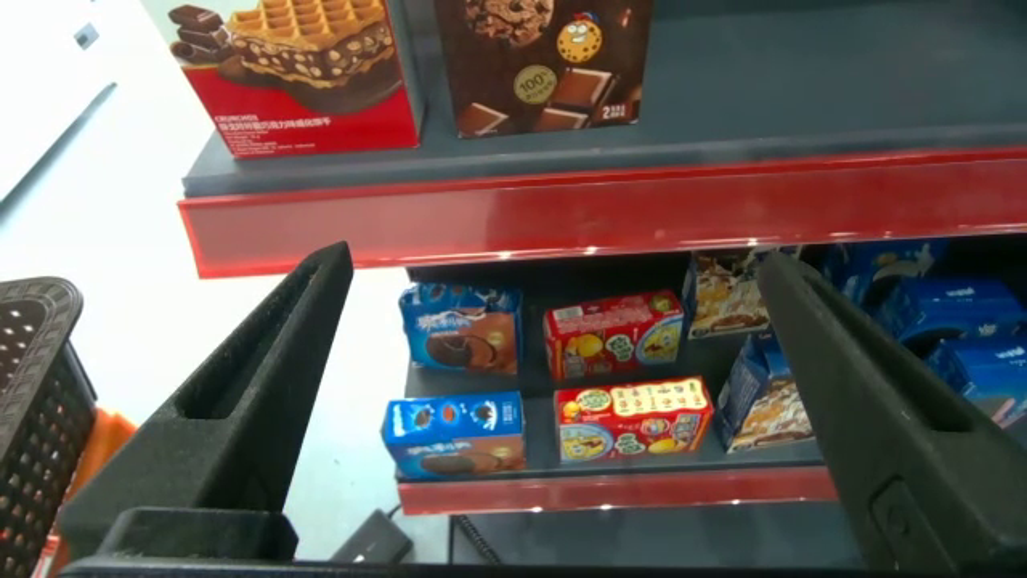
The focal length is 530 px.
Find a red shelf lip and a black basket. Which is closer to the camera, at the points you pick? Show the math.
Red shelf lip: at (939, 193), depth: about 23.4 cm
Black basket: at (48, 395), depth: about 27.1 cm
Comparison: 23.4 < 27.1
Closer to the camera: red shelf lip
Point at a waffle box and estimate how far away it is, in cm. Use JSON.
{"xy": [297, 65], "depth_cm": 22.0}
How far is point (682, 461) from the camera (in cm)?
52.1
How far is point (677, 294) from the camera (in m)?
0.596
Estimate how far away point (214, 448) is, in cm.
7.5
